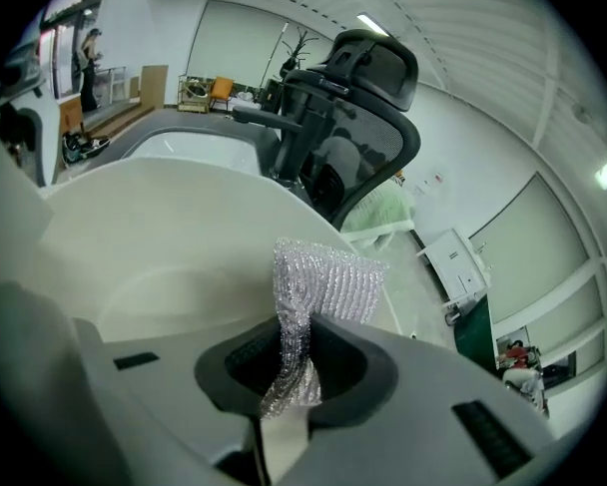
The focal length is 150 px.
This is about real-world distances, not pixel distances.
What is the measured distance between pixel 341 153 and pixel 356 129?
0.328 feet

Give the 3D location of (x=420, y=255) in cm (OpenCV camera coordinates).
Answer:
(204.5, 23.4, 223.7)

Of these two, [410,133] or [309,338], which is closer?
[309,338]

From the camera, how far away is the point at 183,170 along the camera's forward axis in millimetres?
92

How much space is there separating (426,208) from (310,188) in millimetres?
2863

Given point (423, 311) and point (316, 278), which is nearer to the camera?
point (316, 278)

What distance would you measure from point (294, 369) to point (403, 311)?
1.744 m

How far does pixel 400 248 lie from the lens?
2052mm

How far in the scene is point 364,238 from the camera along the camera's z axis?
700 mm

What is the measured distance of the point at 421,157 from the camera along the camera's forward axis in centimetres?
223.6

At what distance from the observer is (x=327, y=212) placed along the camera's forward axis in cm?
62.5

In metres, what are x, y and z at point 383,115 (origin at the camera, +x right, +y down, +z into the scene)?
(0.193, -0.305, 0.268)

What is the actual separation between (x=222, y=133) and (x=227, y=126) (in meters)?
0.071

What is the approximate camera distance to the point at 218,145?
0.352 metres

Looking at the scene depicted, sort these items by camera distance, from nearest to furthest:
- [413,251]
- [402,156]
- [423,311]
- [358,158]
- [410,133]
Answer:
[410,133] → [402,156] → [358,158] → [423,311] → [413,251]

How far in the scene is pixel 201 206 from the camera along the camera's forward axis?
0.110 m

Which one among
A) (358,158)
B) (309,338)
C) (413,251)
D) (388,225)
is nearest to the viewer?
(309,338)

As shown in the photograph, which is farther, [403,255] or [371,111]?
[403,255]

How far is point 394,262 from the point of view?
1.768 meters

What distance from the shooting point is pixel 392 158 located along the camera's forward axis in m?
0.334

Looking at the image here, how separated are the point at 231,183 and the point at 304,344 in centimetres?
13.4

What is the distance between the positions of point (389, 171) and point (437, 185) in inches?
114.43

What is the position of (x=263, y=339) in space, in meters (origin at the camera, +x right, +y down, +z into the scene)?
(-0.023, 0.055, 0.076)
